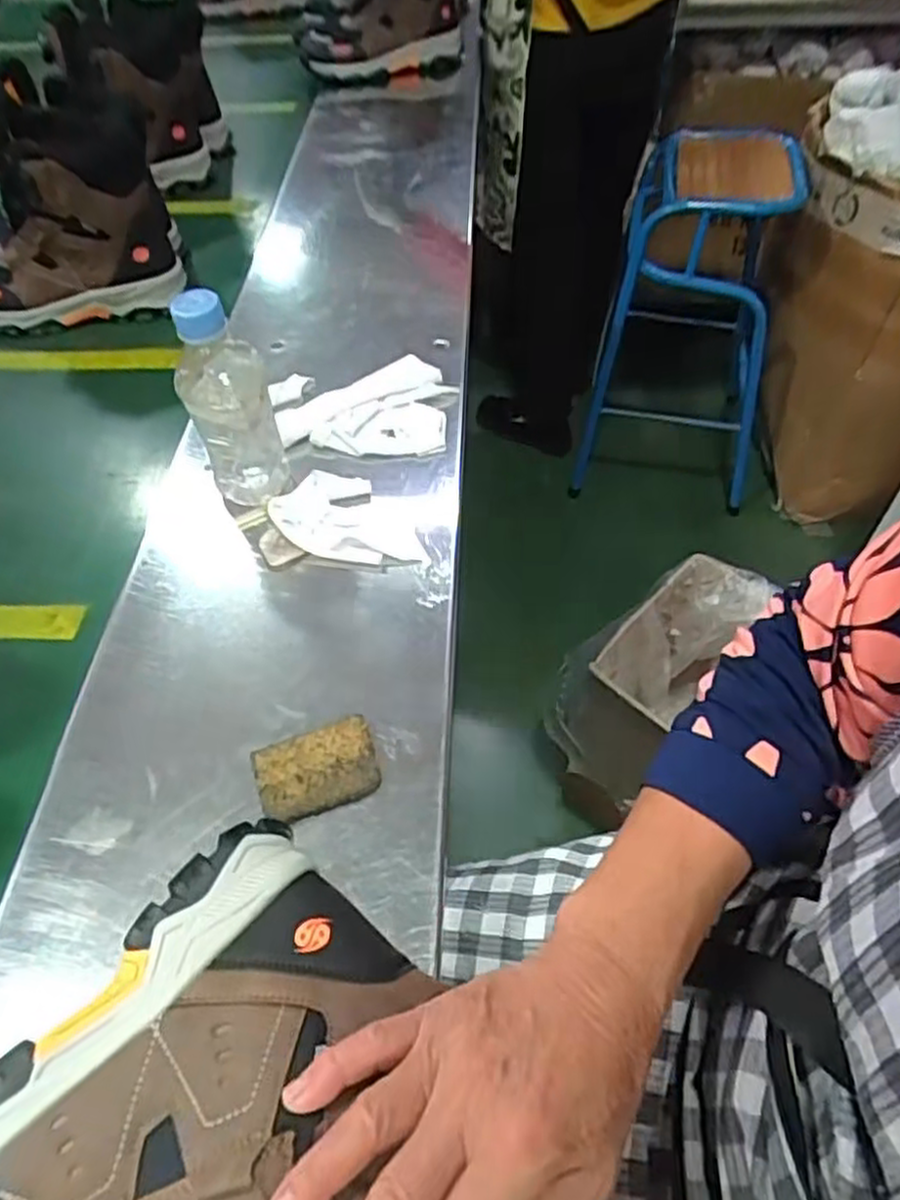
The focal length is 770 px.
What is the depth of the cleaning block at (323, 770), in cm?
45.2
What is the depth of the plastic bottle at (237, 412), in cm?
54.9
